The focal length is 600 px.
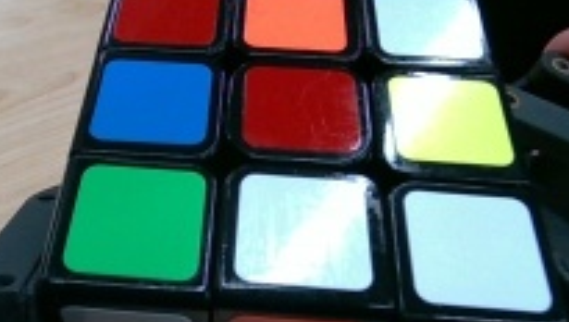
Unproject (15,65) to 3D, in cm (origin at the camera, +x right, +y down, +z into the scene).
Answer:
(-14.9, -5.3, 32.4)

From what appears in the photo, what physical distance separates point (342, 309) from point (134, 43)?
4.7 cm

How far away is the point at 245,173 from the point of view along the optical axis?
7.3 cm

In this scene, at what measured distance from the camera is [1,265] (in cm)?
6.9

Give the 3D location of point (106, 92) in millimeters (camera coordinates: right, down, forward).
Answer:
(-24, -9, 79)

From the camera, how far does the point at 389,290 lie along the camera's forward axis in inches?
2.58

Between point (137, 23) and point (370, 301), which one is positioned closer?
point (370, 301)

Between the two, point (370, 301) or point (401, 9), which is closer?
point (370, 301)

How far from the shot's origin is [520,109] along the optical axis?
0.439 feet

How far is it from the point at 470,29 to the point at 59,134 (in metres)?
0.25

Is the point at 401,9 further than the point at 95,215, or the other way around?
the point at 401,9

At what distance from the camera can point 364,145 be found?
0.08 meters

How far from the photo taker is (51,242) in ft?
0.22

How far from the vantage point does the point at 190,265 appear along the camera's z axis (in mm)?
64

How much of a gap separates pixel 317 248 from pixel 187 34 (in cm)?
3.7

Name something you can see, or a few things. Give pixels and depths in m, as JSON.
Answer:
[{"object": "cube", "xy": [292, 198], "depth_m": 0.071}]

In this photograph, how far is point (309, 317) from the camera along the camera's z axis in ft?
0.21
